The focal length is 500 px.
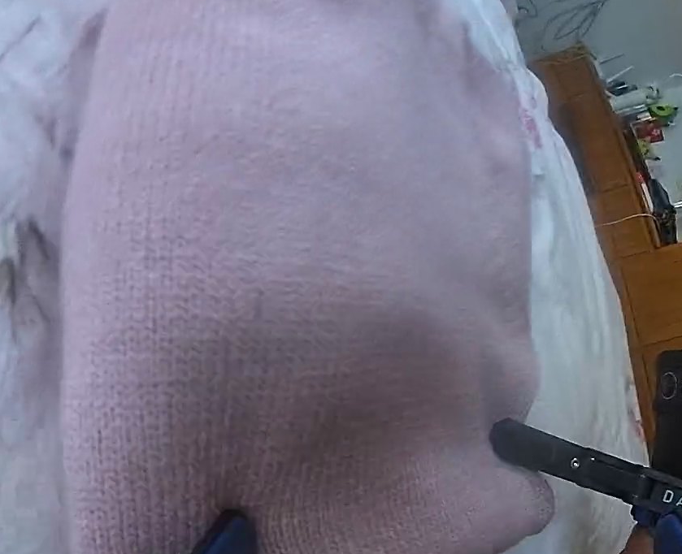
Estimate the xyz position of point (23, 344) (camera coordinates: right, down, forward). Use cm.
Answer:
(-7.2, 1.1, 9.5)

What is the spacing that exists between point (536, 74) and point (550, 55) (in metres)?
0.141

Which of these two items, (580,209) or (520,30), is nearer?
(580,209)

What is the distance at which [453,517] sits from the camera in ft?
0.480

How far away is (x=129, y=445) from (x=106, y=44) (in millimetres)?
94

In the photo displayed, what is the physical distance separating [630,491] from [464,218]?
0.137m

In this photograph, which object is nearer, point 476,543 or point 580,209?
point 476,543

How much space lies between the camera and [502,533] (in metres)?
0.170

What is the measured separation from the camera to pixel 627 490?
6.75 inches

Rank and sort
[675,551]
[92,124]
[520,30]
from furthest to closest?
[520,30]
[92,124]
[675,551]

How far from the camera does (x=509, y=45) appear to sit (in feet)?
2.824

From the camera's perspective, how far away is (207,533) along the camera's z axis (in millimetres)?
90

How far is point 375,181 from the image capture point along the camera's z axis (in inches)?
5.50

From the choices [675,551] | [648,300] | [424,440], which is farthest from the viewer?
[648,300]

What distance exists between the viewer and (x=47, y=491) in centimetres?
8.4

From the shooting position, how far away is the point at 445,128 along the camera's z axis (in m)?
0.184

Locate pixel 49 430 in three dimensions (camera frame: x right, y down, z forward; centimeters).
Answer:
(-6.4, 2.8, 8.9)

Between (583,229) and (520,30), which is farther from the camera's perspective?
(520,30)

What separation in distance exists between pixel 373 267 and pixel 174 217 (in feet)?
0.181

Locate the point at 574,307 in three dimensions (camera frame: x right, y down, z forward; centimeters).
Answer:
(27.2, 3.0, 53.8)

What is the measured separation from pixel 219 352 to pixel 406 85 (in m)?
0.112

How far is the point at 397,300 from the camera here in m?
0.136
